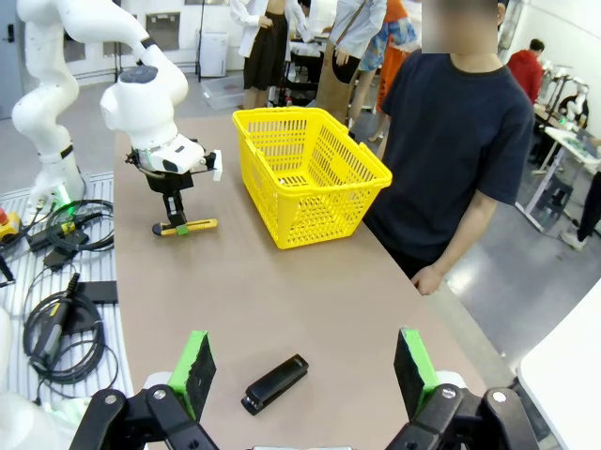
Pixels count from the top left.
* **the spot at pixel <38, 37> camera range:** 53.5 cm
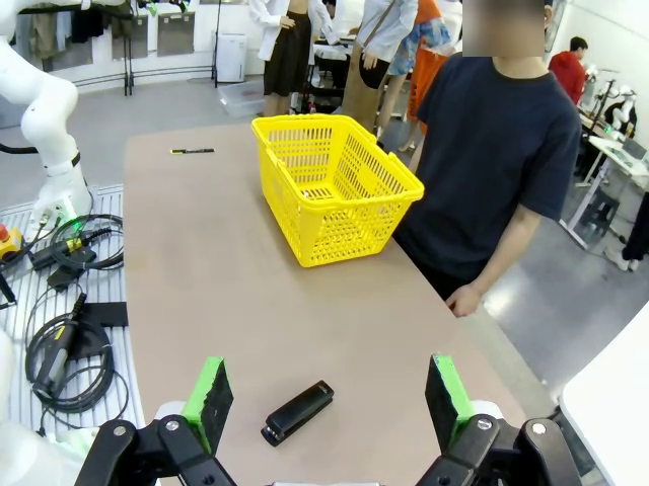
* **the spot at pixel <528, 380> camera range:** 169.1 cm
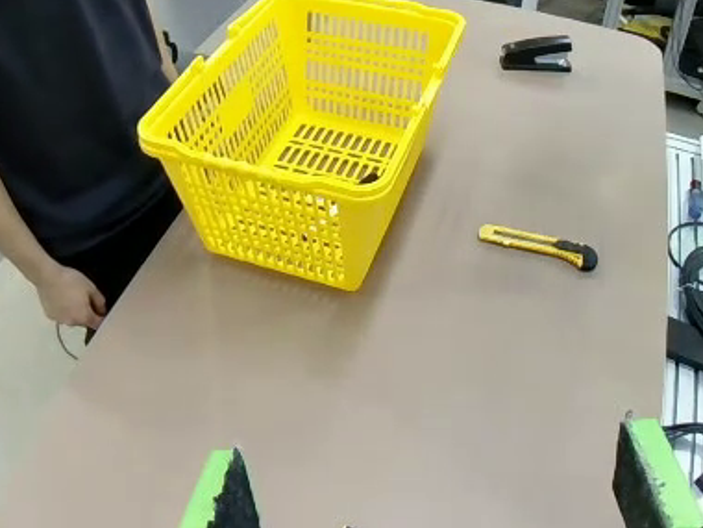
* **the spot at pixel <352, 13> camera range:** 79.5 cm
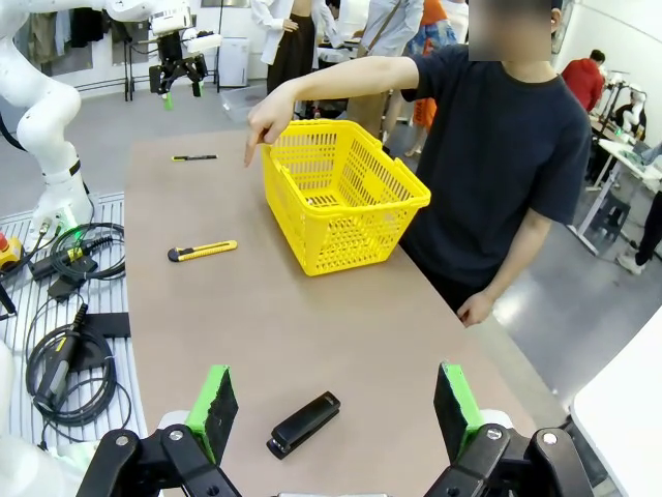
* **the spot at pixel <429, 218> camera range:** 93.0 cm
